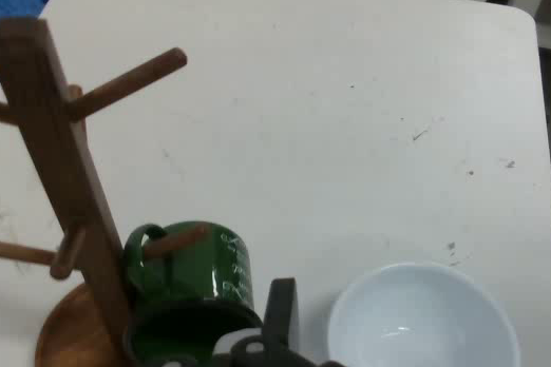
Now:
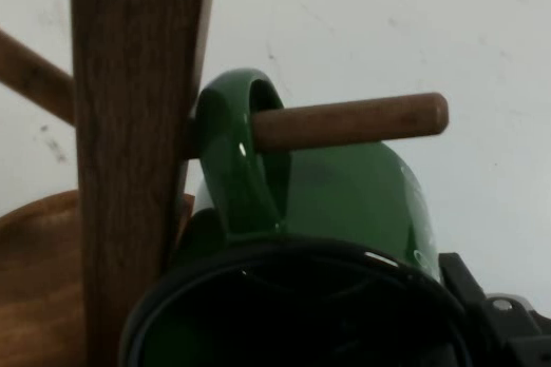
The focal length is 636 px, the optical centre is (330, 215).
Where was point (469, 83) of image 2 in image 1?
[292, 124]
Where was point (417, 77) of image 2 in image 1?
[258, 133]
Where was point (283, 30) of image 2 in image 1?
[166, 136]
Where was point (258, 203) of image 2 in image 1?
[151, 276]
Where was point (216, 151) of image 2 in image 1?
[131, 263]
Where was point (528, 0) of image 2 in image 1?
[323, 44]
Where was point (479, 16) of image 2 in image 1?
[291, 71]
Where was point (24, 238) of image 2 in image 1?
[68, 312]
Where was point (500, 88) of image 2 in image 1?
[313, 119]
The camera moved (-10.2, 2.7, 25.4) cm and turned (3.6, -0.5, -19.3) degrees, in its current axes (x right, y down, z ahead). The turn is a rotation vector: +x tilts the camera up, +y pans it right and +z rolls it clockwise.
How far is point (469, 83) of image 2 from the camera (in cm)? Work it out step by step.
Match in image 1: (292, 124)
Lens distortion: small
Without the rotation = (292, 124) rotated by (-3.6, 0.5, 19.3) degrees = (323, 157)
Parallax in x = 323 − 469 = -146 px
Pixels from centre = 323 − 330 = -7 px
Depth = (focal length × move right − pixels from centre × move ahead) / parallax = (636 × (-10.2) − (-7) × 25.4) / (-146) = (-6487.2 − (-177.8)) / (-146) = -6309.4 / (-146) = 43.2 cm
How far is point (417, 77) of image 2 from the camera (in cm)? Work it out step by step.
Match in image 1: (258, 133)
Lens distortion: small
Without the rotation = (258, 133) rotated by (-3.6, 0.5, 19.3) degrees = (288, 155)
Parallax in x = 288 − 417 = -129 px
Pixels from centre = 288 − 330 = -42 px
Depth = (focal length × move right − pixels from centre × move ahead) / parallax = (636 × (-10.2) − (-42) × 25.4) / (-129) = (-6487.2 − (-1066.8)) / (-129) = -5420.4 / (-129) = 42.0 cm
